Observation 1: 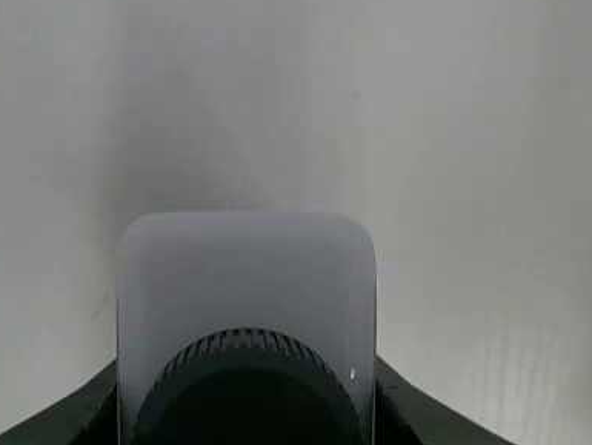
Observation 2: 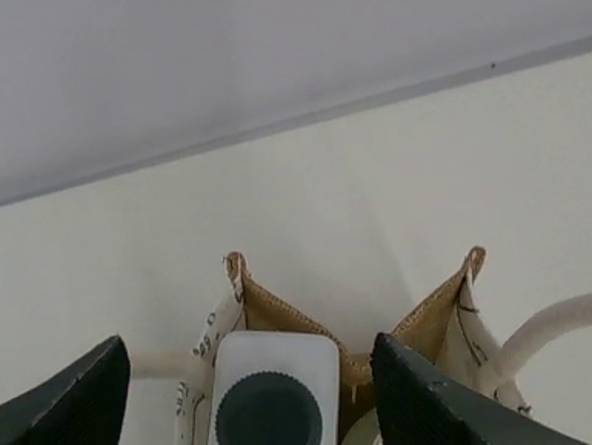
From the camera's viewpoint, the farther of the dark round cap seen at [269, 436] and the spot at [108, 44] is the spot at [108, 44].
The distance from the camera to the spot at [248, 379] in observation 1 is 85 millimetres.
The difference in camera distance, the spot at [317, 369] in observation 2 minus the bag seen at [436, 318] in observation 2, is -38 millimetres.
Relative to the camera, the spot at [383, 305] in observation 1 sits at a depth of 263 millimetres.
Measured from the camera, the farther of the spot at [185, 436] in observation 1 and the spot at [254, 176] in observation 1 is the spot at [254, 176] in observation 1.
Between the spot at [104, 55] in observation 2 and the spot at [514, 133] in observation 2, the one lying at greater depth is the spot at [514, 133] in observation 2.
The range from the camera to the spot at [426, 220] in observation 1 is 266 millimetres.
